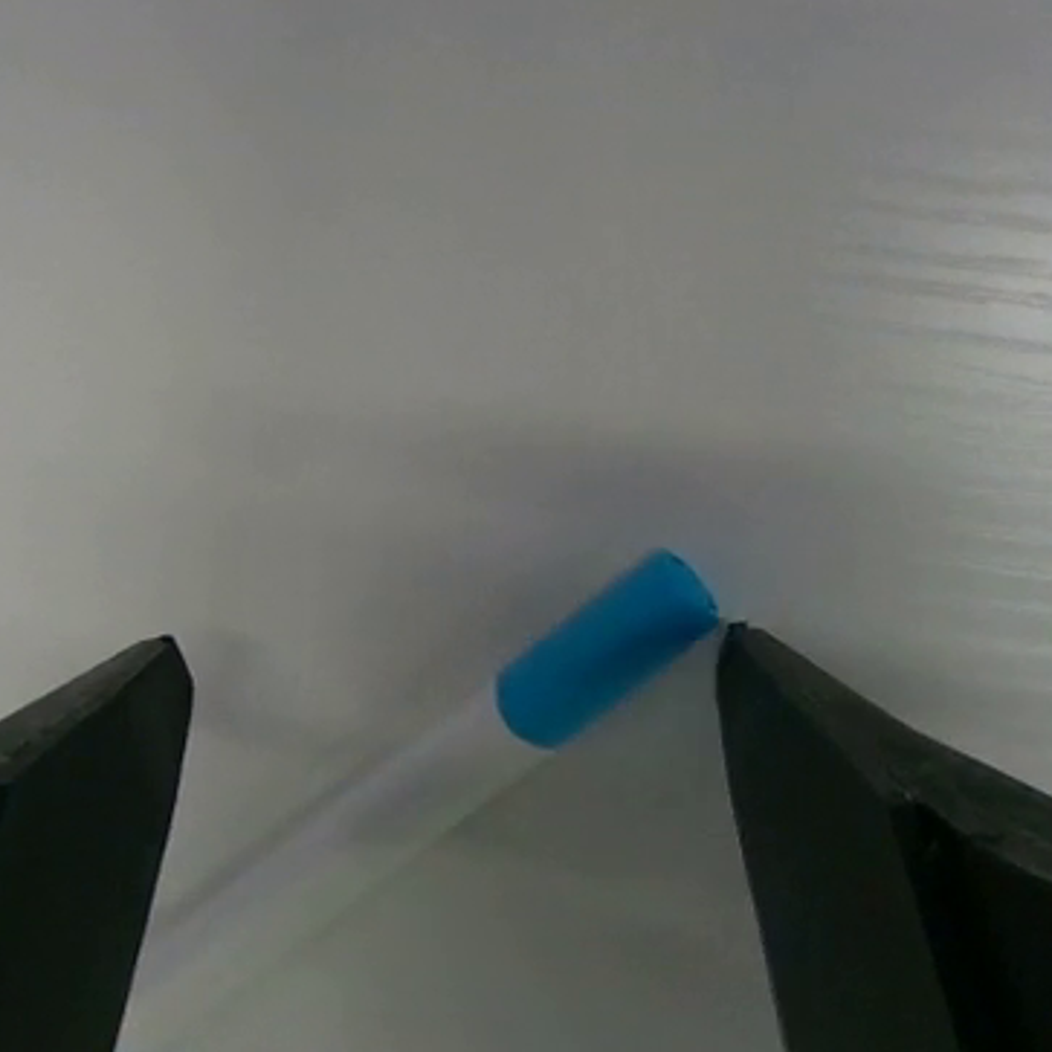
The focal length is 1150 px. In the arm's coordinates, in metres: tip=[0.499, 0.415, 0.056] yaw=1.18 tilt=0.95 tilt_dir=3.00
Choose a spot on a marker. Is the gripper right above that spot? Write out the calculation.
Marker: at (381, 818)
Where the gripper would land: (486, 649)
Error right in the image: about -0.014 m
Error up in the image: about -0.023 m
Image right, in the arm's axes = (cos(yaw), sin(yaw)) = (cos(1.18), sin(1.18)) = (0.381, 0.925)
Image up, in the arm's axes = (-sin(yaw), cos(yaw)) = (-0.925, 0.381)
Move = error right * image right + error up * image up = -0.014 * (0.381, 0.925) + (-0.023) * (-0.925, 0.381) = (0.016, -0.022) m
Target = tip + move = (0.499, 0.415) + (0.016, -0.022) = (0.515, 0.393) m
Distance to move = sqrt(0.016^2 + (-0.022)^2) = 0.027 m
Lined up (within 0.02 m)? 0.027 >= 0.02, so no
